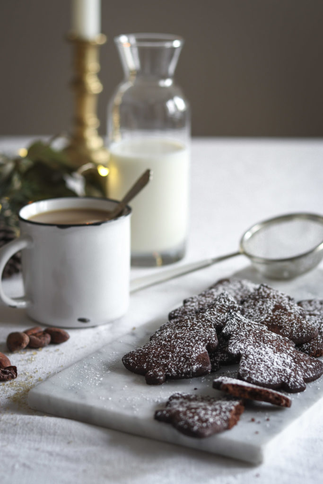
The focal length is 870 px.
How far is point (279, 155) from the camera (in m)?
1.152
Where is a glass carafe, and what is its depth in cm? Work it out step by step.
Pixel: (152, 145)
Endpoints: (145, 35), (157, 263)
Size in the image = sqrt((157 - 145)**2 + (263 - 35)**2) = 228 px
True size ~ 20.1 cm
Depth = focal length * true size / size in the image = 870 * 20.1 / 228 = 76.7 cm
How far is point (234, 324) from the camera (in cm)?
58.6
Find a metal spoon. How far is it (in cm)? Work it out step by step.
Pixel: (130, 194)
Endpoints: (108, 220), (151, 170)
Size in the image = sqrt((151 - 108)**2 + (220 - 170)**2) = 66 px
True size ~ 5.1 cm
Depth = focal length * true size / size in the image = 870 * 5.1 / 66 = 67.2 cm
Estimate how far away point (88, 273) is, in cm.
63.7
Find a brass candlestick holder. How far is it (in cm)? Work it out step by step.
Pixel: (86, 103)
Endpoints: (86, 39), (87, 162)
Size in the image = sqrt((87 - 86)**2 + (162 - 39)**2) = 123 px
True size ~ 14.1 cm
Depth = focal length * true size / size in the image = 870 * 14.1 / 123 = 99.7 cm
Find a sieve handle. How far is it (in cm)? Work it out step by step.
Pixel: (175, 272)
Endpoints: (130, 287), (240, 252)
Size in the image = sqrt((240 - 130)**2 + (287 - 252)**2) = 115 px
True size ~ 9.6 cm
Depth = focal length * true size / size in the image = 870 * 9.6 / 115 = 72.6 cm
